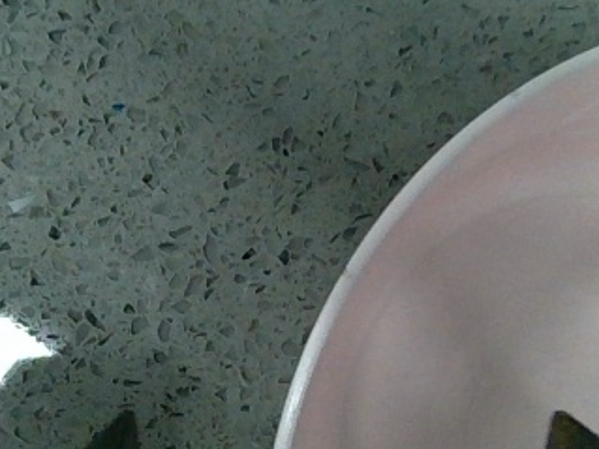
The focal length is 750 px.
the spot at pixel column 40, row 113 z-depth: 118 mm
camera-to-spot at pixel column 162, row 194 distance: 120 mm
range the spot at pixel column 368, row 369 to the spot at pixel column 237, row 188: 36 mm
